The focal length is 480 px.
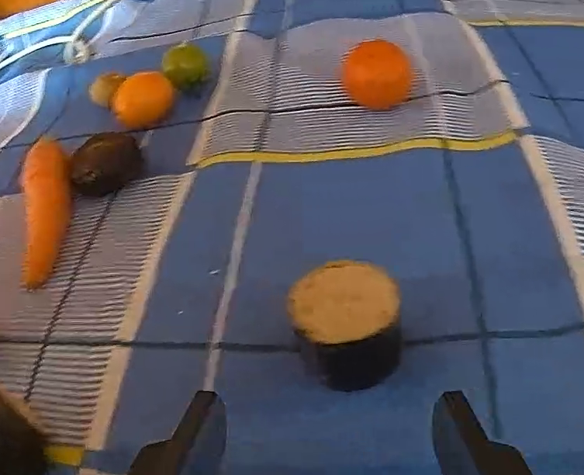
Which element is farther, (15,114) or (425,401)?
(15,114)

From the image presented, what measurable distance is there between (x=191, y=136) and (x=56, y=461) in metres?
0.188

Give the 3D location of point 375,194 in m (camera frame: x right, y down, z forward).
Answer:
(0.036, -0.019, 0.207)

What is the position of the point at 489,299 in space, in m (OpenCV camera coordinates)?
(0.069, 0.021, 0.156)

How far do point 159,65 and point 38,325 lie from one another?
219 millimetres

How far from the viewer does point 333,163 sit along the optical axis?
0.226 meters

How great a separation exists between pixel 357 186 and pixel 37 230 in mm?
157

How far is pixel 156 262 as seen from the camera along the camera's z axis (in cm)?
20.1

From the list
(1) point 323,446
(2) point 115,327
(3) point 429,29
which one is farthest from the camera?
(3) point 429,29

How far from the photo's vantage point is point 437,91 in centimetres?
25.3

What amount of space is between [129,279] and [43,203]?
0.243 feet

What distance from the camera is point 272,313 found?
172mm

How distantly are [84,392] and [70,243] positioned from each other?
9.1 cm

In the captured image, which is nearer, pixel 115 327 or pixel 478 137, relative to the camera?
pixel 115 327

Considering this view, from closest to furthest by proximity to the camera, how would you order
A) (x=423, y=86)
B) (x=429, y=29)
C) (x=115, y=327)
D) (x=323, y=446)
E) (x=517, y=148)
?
(x=323, y=446)
(x=115, y=327)
(x=517, y=148)
(x=423, y=86)
(x=429, y=29)

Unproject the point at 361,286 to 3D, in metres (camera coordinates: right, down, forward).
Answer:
(0.021, 0.015, 0.142)

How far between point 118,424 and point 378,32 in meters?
0.291

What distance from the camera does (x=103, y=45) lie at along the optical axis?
403mm

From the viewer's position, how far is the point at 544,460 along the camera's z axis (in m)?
0.113

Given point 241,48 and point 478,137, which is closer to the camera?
point 478,137

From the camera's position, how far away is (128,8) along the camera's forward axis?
17.59 inches

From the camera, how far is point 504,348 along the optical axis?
0.463ft

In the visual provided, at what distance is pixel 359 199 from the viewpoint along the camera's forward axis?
0.675 ft
